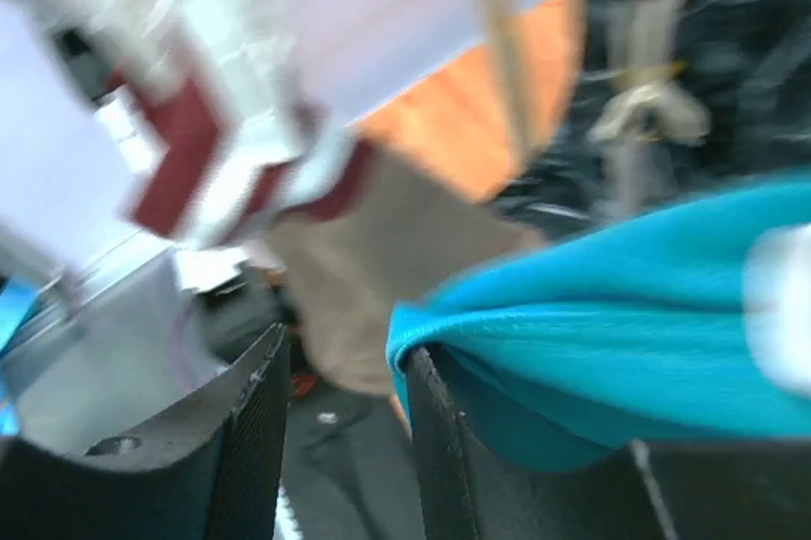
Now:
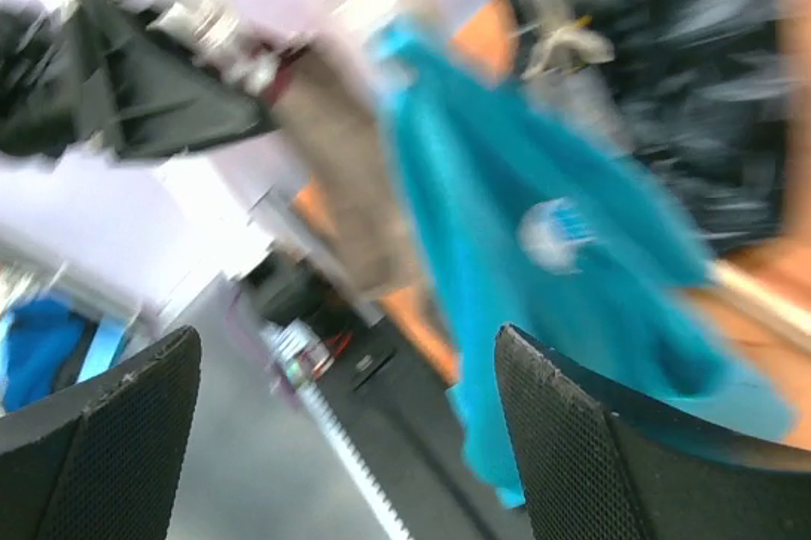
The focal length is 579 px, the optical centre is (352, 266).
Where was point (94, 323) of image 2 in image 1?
[0, 281]
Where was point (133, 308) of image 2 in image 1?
[51, 271]
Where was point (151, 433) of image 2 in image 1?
on the gripper
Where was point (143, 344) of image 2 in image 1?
[59, 316]
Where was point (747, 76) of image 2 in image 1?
out of view
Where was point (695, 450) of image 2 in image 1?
on the gripper
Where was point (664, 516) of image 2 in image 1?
on the gripper
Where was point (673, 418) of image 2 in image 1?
on the gripper
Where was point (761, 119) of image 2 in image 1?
out of view
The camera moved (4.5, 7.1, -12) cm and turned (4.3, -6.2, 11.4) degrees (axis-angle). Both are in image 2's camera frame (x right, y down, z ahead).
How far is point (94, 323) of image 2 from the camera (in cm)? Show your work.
In image 1: (0, 281)
Lens distortion: small
Corrected for the turn = (0, 281) rotated by (-4.3, 6.2, -11.4) degrees = (91, 382)
Parallax in y = 382 - 323 = 59 px
Pixels from centre = 382 - 266 = 116 px
Depth = (focal length * move down - pixels from centre * move ahead) / parallax = (579 * 7.1 - 116 * (-12)) / 59 = (4110.9 - (-1392)) / 59 = 5502.9 / 59 = 93.3 cm
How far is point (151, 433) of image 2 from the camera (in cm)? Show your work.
In image 1: it moves with the camera, so can't triangulate
Estimated depth ~ 11.2 cm
